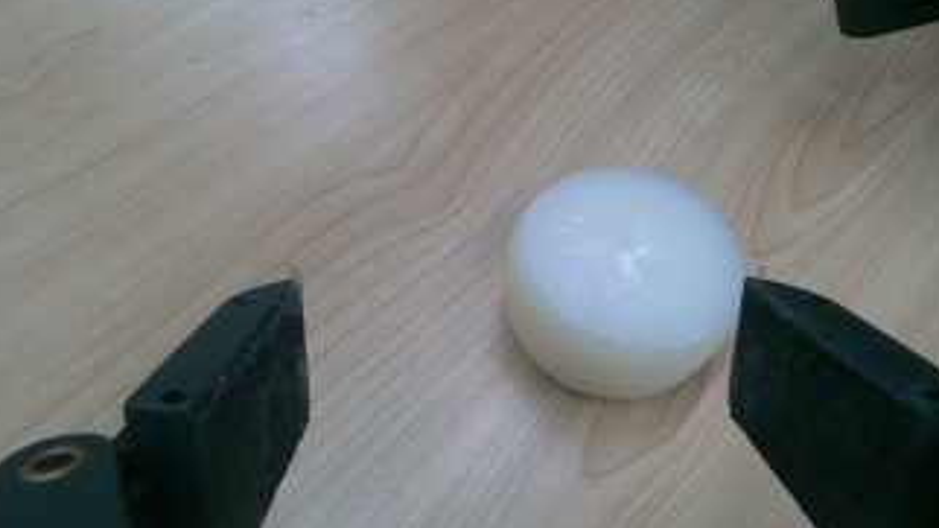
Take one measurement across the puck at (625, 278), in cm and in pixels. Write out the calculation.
Real size ≈ 6.6 cm
Opposite edges: (625, 167), (625, 398)
Size in the image = 398 - 167 = 231 px
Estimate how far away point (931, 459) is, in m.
0.066
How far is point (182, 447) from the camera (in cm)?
6.7
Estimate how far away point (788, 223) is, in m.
0.218
